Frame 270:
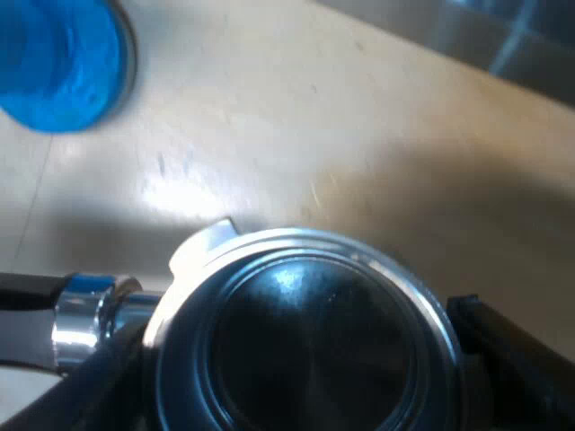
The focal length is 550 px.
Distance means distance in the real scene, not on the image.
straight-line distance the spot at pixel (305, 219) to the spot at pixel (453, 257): 1.9 inches
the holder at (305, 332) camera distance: 4.5 inches
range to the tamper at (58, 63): 6.4 inches
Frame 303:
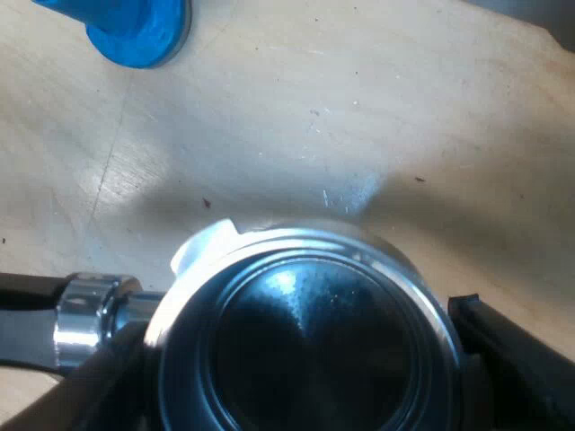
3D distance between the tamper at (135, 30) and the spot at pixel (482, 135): 6.1 inches
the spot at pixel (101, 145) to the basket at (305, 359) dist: 8.0 inches
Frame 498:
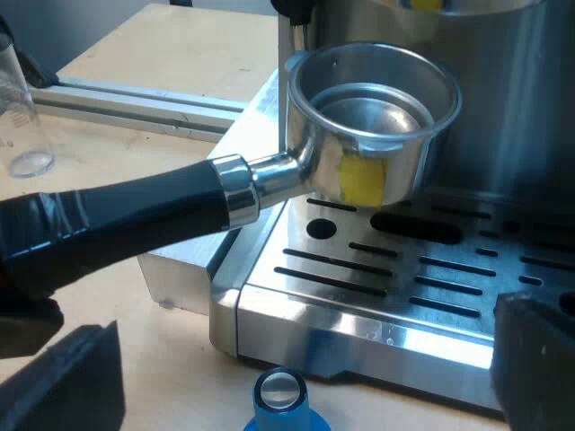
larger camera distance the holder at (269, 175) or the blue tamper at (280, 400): the blue tamper
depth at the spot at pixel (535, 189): 13.4 inches
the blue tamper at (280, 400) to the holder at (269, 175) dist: 4.3 inches
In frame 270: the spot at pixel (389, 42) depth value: 6.4 inches
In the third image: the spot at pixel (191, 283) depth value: 13.6 inches
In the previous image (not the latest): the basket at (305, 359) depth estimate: 4.5 inches
